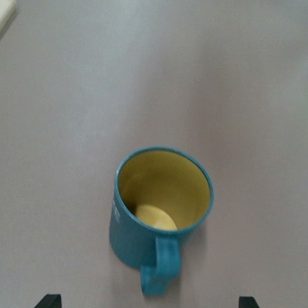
Does pointing the jaws straight at the cup @ (161,216) require an upward or a downward shift in the gripper camera image?

Up, in the camera frame.

what's the forward distance to the cup @ (161,216) from the fingertips along the tool axis
A rough figure will do.

About 162 mm.

